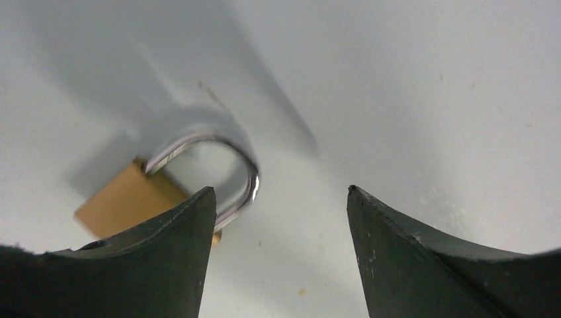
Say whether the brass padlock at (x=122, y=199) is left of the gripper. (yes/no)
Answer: Yes
